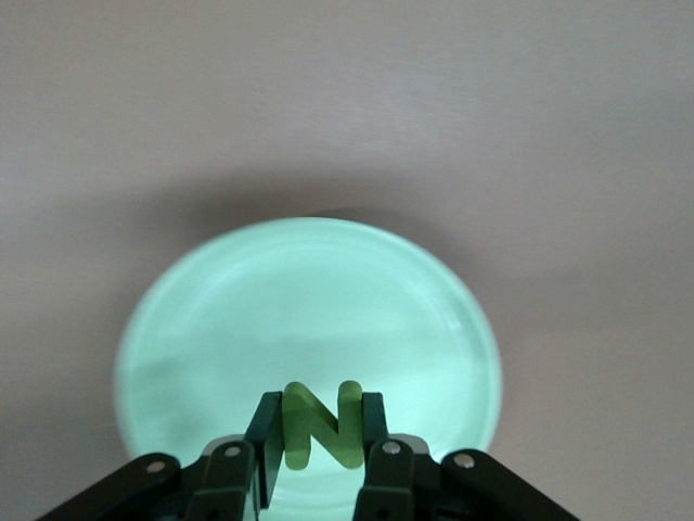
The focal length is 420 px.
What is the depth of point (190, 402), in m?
0.239
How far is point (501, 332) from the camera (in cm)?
24.3
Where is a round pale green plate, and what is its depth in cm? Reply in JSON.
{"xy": [311, 301], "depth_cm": 23.0}
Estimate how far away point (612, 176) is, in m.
0.225
